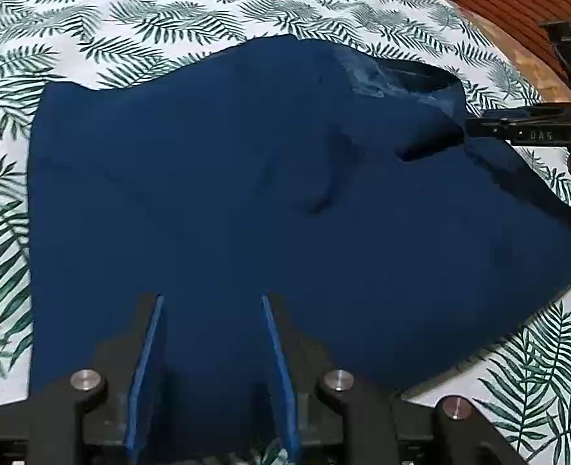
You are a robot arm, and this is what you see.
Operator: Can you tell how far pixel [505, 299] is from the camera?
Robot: Approximately 24.0 centimetres.
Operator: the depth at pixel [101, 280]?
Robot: Roughly 18.0 centimetres.
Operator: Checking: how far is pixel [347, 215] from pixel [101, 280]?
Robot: The distance is about 15.5 centimetres.
